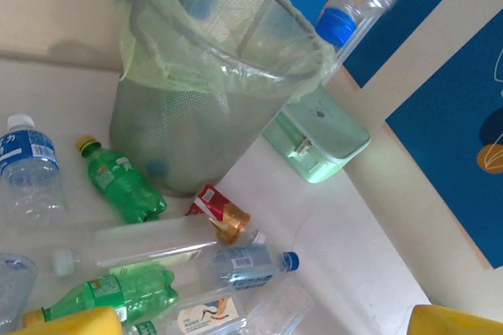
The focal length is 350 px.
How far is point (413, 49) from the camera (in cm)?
79.3
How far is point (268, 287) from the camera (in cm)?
55.8
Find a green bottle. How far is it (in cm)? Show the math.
Position in the image: (124, 187)
Edge pixels: (79, 138), (153, 218)
Size in pixels = sqrt((153 - 79)^2 + (218 - 138)^2) = 109 px
Actual size: about 16.1 cm
Depth = focal length * actual size / size in pixels = 350 * 16.1 / 109 = 51.7 cm
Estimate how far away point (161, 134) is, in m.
0.46
